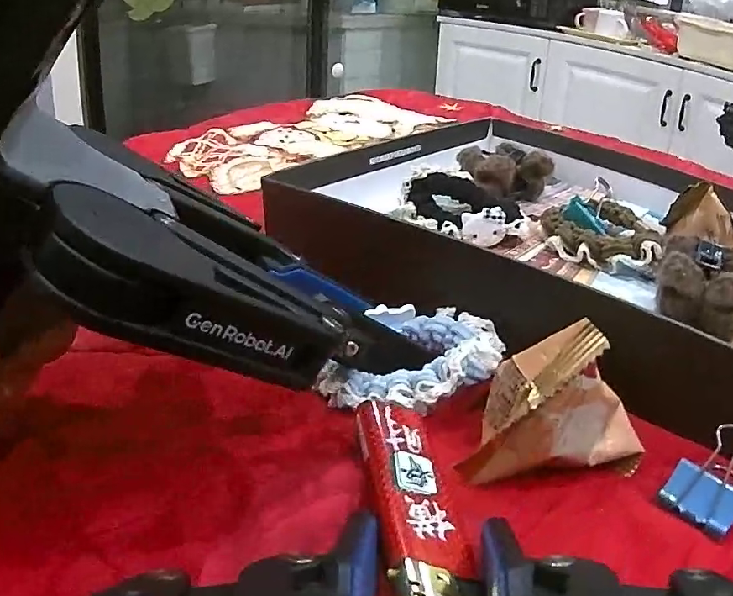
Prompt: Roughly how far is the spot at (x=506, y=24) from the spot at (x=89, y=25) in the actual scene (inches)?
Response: Approximately 50.2 inches.

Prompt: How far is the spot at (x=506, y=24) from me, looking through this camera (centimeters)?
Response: Approximately 189.5 centimeters.

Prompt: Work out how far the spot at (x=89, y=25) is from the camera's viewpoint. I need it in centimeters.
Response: Approximately 138.6 centimeters.

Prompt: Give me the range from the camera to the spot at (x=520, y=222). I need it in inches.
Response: Approximately 12.8 inches.

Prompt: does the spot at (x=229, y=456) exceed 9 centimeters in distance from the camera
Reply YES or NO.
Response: YES.

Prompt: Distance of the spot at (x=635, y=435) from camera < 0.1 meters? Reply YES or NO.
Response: NO.

